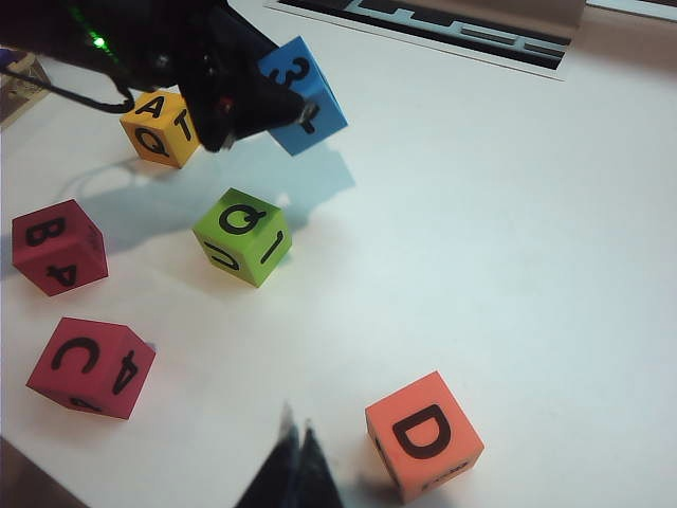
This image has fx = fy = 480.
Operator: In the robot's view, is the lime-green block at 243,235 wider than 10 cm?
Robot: no
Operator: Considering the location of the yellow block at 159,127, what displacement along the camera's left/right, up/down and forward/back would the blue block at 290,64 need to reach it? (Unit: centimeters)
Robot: left 13.5, down 1.3 and forward 11.9
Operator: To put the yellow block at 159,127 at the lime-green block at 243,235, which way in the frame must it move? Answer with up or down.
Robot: down
